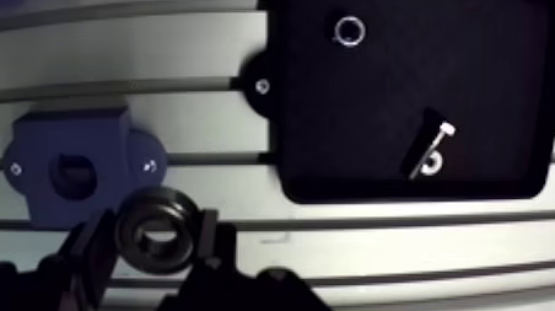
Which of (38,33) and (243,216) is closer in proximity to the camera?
(38,33)

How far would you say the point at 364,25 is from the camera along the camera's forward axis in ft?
0.92

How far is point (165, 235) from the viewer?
11.63 inches

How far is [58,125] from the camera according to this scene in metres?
0.27

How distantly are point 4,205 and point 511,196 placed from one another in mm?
375

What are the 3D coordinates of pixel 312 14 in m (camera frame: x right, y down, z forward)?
(0.022, -0.085, 0.275)

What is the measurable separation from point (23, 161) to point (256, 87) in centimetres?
15.5

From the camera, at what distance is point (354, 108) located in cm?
29.8

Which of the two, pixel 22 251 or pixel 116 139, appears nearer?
pixel 116 139

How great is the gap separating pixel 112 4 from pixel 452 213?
0.916 feet

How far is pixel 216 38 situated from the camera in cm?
28.0

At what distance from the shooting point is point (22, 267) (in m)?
0.32

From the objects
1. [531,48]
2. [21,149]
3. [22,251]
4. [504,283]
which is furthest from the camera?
[504,283]

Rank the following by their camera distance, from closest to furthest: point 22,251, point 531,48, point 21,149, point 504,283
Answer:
point 21,149
point 531,48
point 22,251
point 504,283

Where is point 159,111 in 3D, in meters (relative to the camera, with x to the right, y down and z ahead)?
(-0.075, -0.029, 0.293)

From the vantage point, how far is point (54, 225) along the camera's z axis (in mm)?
286

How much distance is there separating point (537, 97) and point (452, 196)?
0.321 feet

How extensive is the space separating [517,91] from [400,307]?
190 mm

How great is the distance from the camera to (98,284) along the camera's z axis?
14.3cm

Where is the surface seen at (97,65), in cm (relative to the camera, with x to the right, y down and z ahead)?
(-11.3, -5.8, 27.9)

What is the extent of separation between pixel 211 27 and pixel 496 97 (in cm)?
19.7

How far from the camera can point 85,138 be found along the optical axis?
10.58 inches

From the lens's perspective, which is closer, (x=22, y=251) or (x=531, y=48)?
(x=531, y=48)
